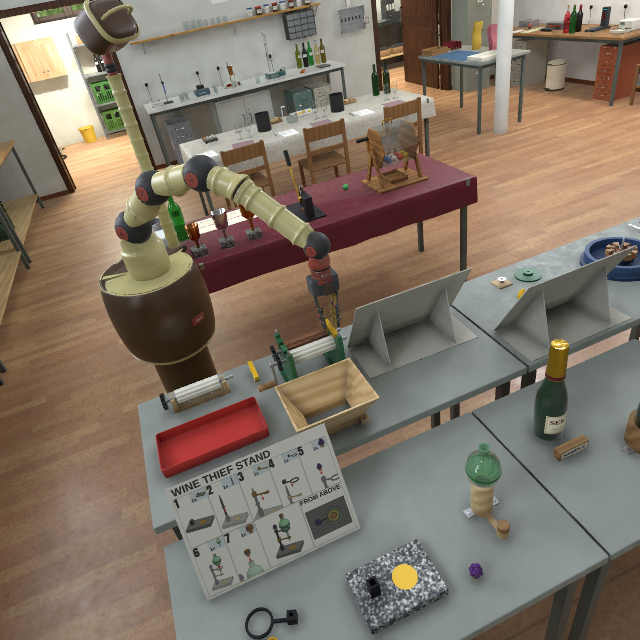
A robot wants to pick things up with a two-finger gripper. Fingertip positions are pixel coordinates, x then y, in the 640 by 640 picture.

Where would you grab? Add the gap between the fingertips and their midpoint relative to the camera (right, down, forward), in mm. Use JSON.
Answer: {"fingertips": [[492, 529], [513, 534]], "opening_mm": 49, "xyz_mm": [455, 528, 1234]}

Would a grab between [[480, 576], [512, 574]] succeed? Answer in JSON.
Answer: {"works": false, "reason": "finger_hits_object"}

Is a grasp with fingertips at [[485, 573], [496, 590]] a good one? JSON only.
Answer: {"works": false, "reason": "finger_hits_object"}

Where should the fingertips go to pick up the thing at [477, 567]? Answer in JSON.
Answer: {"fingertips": [[465, 571], [487, 575]]}

